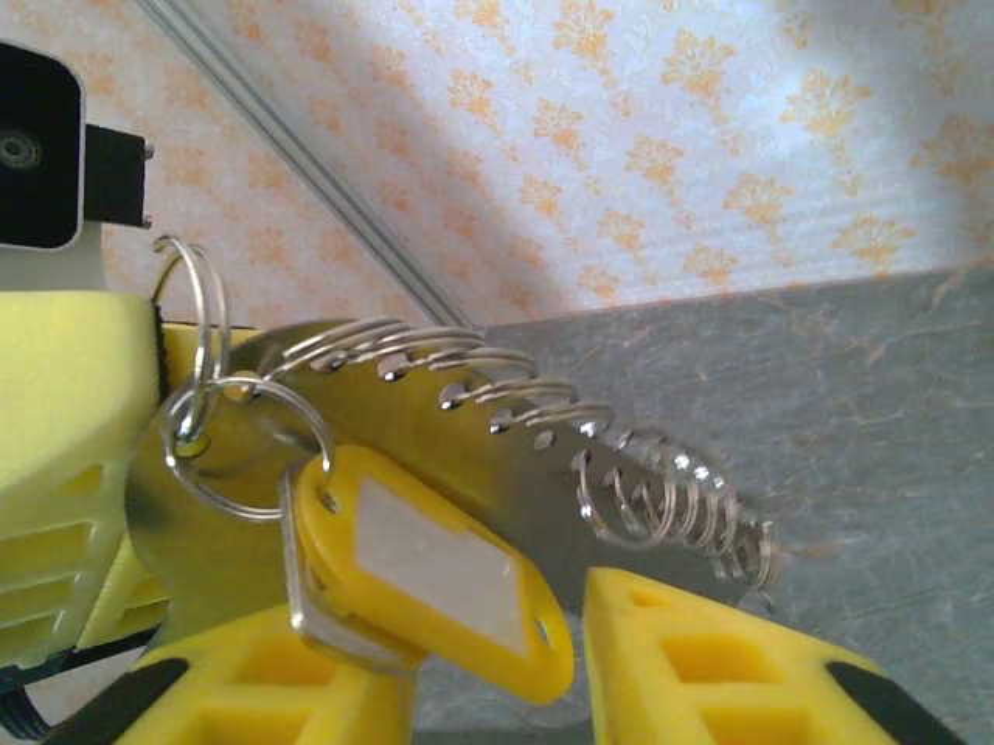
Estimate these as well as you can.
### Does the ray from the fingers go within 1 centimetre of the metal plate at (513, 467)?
no

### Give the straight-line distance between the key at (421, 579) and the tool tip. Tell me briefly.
The gap between the jaw tips and the key at (421, 579) is about 1.1 inches.

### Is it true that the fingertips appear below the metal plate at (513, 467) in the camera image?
Yes.

